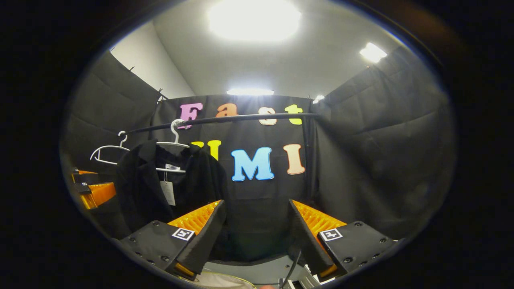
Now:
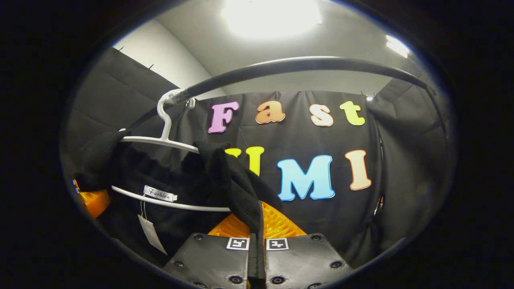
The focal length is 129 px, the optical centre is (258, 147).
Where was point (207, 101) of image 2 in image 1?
[176, 101]
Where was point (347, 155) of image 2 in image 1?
[284, 147]
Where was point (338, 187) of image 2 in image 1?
[277, 171]
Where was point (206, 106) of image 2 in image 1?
[175, 105]
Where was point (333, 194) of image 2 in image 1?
[273, 176]
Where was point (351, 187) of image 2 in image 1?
[288, 172]
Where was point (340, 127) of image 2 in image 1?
[281, 126]
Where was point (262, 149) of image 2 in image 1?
[219, 142]
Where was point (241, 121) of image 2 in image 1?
[204, 119]
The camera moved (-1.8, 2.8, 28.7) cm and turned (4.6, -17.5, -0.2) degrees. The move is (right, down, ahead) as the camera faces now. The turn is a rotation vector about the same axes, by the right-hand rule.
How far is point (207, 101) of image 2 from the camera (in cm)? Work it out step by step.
Same point in image 1: (176, 101)
Lens distortion: too large to triangulate
Estimated depth ≈ 117.2 cm
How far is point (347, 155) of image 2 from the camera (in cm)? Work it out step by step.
Same point in image 1: (284, 147)
Lens distortion: too large to triangulate
Estimated depth ≈ 66.1 cm
